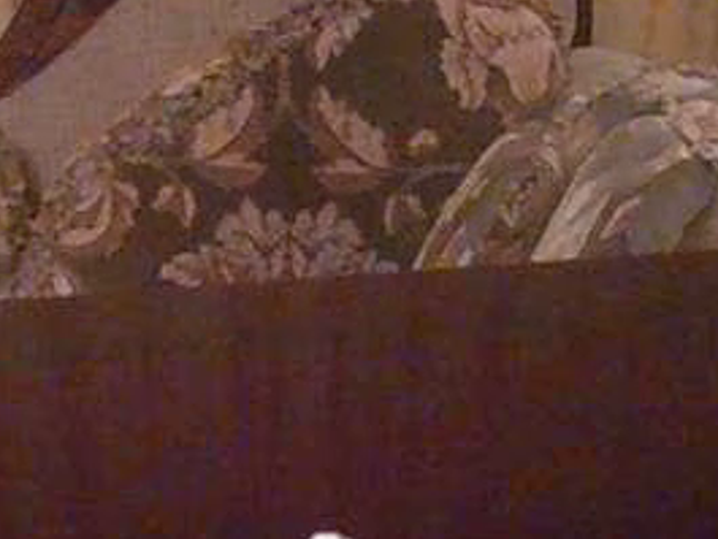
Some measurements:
What's the depth of the point at (188, 472) in this frame? Use m. Answer: 0.331 metres
Depth of the point at (713, 478) from the viewer? Use m. Answer: 0.328 metres
Please give distance of the point at (713, 478) from the point at (348, 440). Use m. Answer: 0.114 metres
Of the point at (713, 518) and the point at (694, 109), which lies nearer to the camera? Answer: the point at (713, 518)
does the point at (424, 456) exceed 0.4 metres in distance from the camera
(yes/no) Answer: no
From the viewpoint of this shot, is the point at (226, 502) under 0.62 metres away? (yes/no) Answer: yes
So how far away from us is the point at (348, 440) in this picture? Use m. Answer: 0.350 metres
